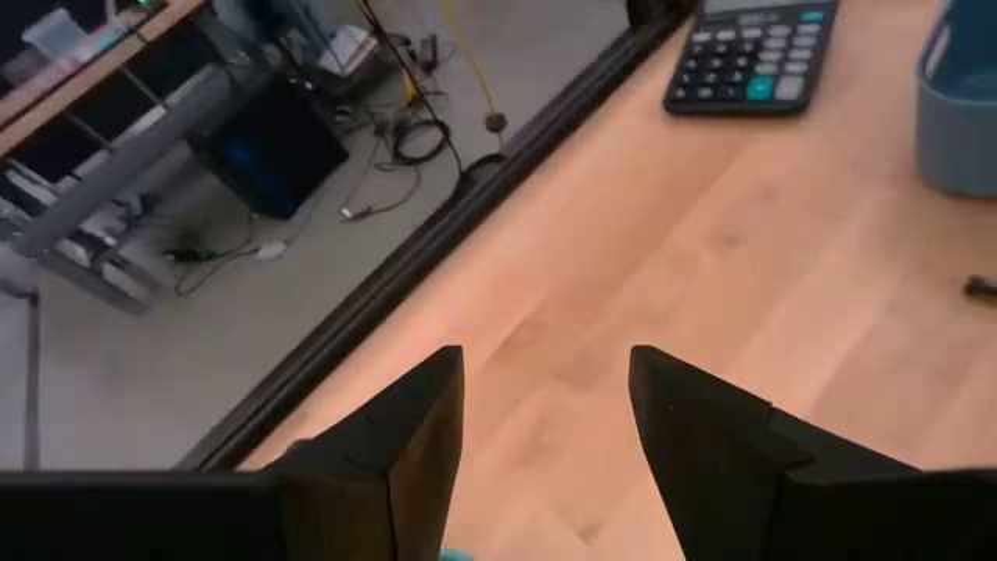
how far do I still have to push forward to be even with the black calculator
Give it in cm. A rough figure will do.
Answer:
37 cm
Which horizontal and vertical shift centers the end effector on the black calculator? Give it in cm. A rough figure will do.
Answer:
20 cm to the right, 10 cm up
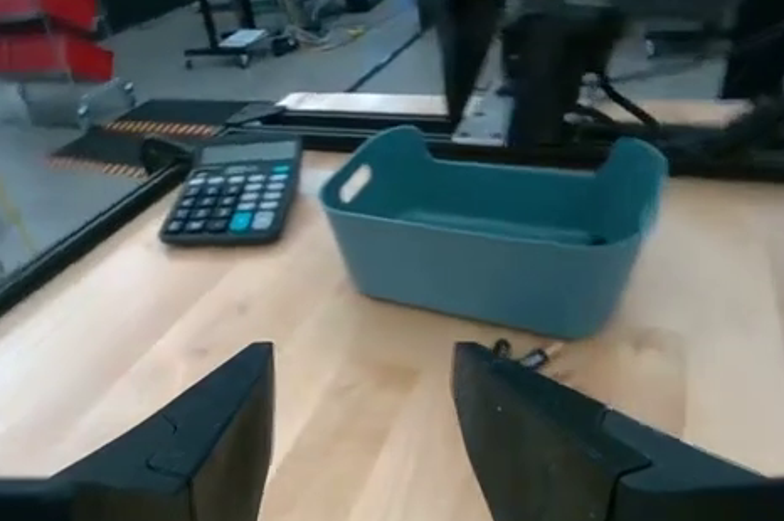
how far do I still have to push forward to be even with the black calculator
Give it in cm. A rough figure will do.
Answer:
43 cm
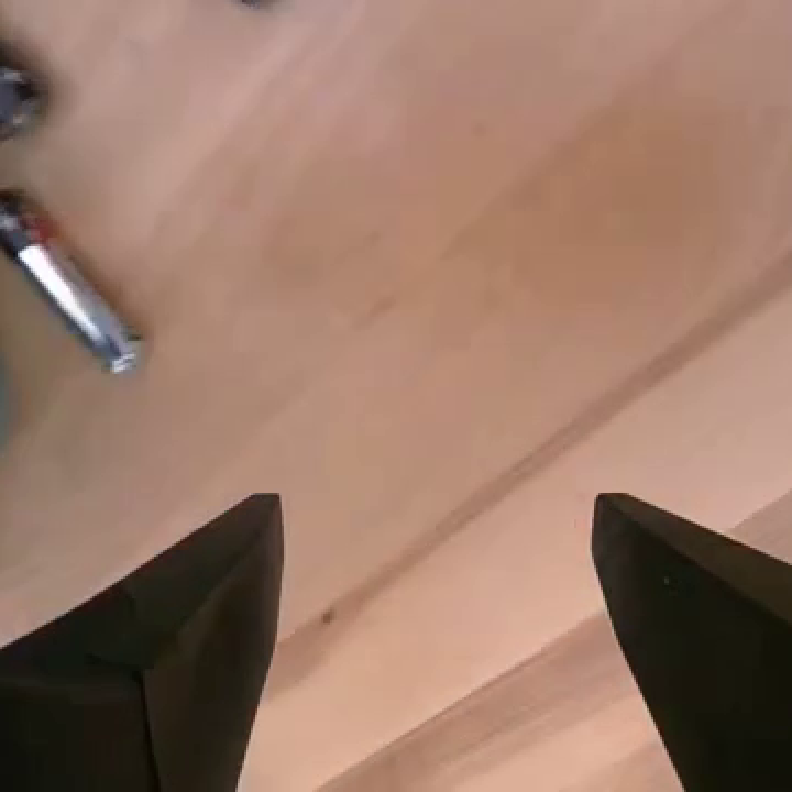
how far do I still have to push forward to be even with the silvery-grey battery seen at x=9, y=216
Give it in cm. A rough figure will do.
Answer:
5 cm
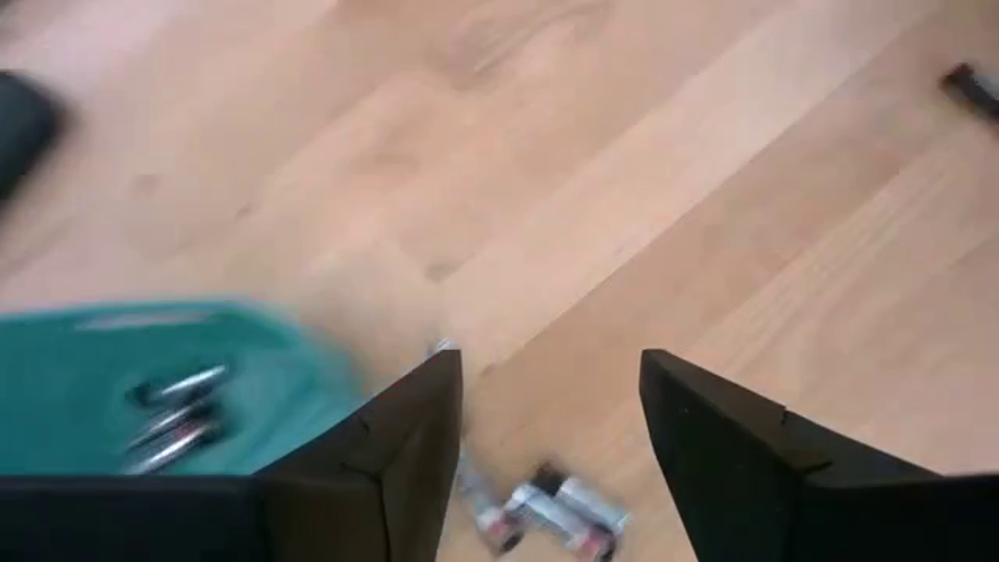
how far do I still have to push forward to be even with the silvery-grey battery seen at x=559, y=484
Give it in cm. A rough figure will do.
Answer:
7 cm
